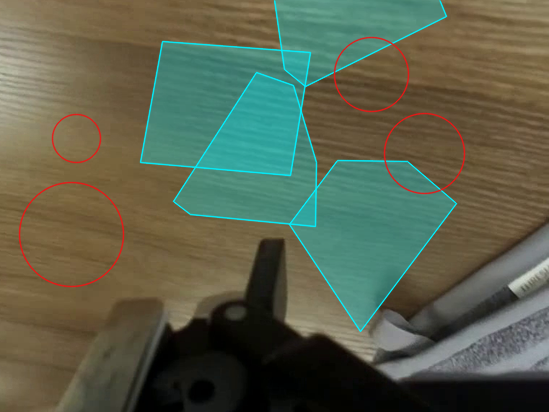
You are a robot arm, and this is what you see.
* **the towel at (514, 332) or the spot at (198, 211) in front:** towel at (514, 332)
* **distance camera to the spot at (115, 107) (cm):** 32.6
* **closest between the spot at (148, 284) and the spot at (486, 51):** spot at (486, 51)
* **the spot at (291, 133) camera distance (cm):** 30.1
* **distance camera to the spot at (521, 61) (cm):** 25.4
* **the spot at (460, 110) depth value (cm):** 27.0
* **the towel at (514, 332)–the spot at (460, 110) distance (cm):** 12.4
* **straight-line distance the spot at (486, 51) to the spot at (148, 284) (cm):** 25.3
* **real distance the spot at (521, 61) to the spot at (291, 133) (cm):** 12.8
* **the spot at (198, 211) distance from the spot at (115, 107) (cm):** 7.8
